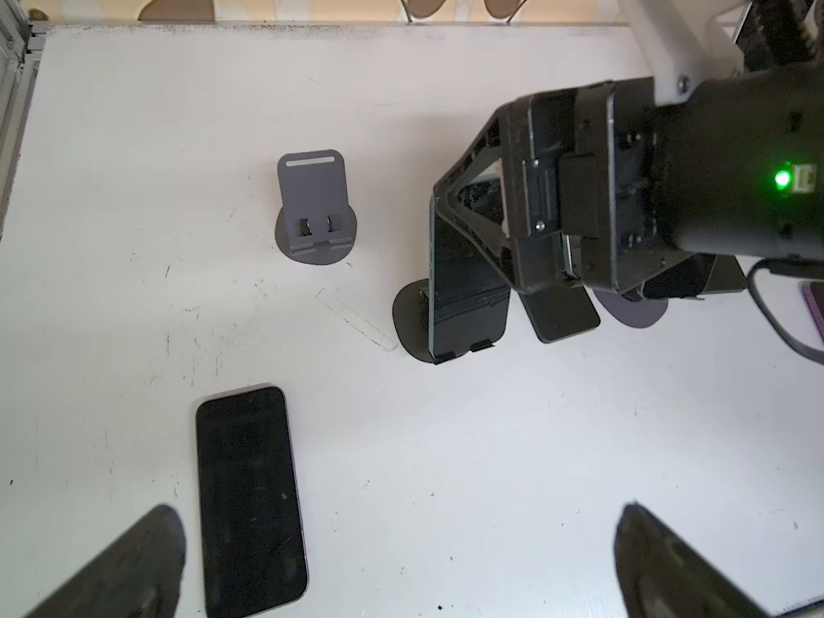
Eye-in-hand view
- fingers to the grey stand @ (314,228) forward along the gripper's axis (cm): 31.5
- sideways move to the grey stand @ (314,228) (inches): left by 3.0
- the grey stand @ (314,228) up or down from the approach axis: down
